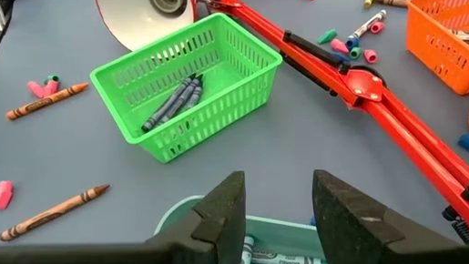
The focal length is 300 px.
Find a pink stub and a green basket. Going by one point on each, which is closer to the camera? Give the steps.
Pink stub: pixel (3, 193), depth: about 26.5 cm
Green basket: pixel (213, 49), depth: about 34.1 cm
Comparison: 26.5 < 34.1
Answer: pink stub
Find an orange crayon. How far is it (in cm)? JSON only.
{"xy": [92, 194], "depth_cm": 25.9}
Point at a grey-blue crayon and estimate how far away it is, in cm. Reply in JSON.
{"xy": [181, 88], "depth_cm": 32.4}
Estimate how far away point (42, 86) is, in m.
0.365
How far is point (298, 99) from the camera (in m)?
0.314
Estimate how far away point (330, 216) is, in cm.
8.8
